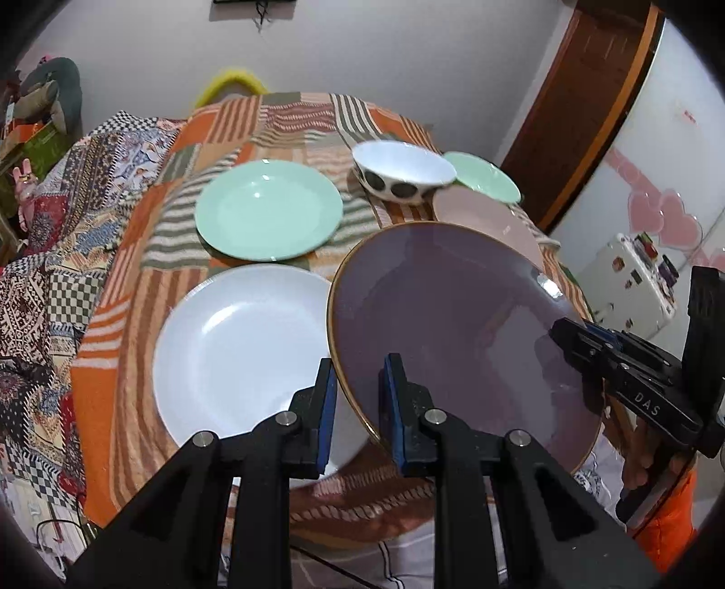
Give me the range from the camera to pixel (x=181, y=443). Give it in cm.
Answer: The camera is 15.0 cm from pixel (x=181, y=443).
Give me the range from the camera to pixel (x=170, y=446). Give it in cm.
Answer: The camera is 15.3 cm from pixel (x=170, y=446).
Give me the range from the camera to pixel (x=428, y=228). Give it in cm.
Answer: The camera is 19.2 cm from pixel (x=428, y=228).
